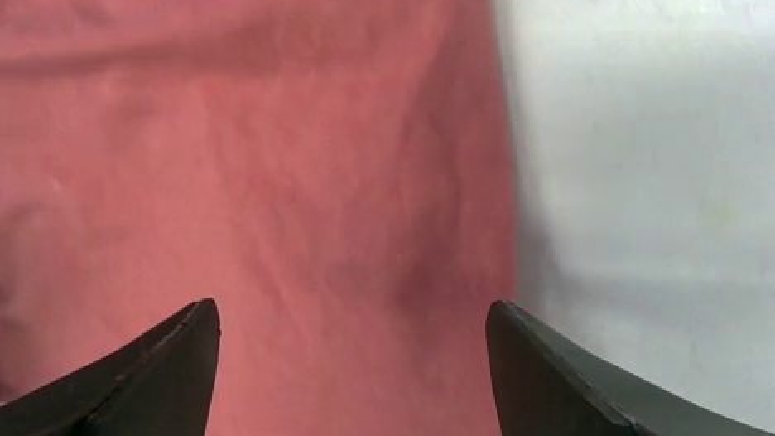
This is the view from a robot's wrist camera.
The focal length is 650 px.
Give me the side offset to the fabric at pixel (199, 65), measured from the fingertips. Tell me briefly. Answer: It comes to 5.5 centimeters to the left.
find the forward offset of the fabric from the fingertips along the gripper's axis
Tell me briefly. Answer: 11.2 centimeters more.
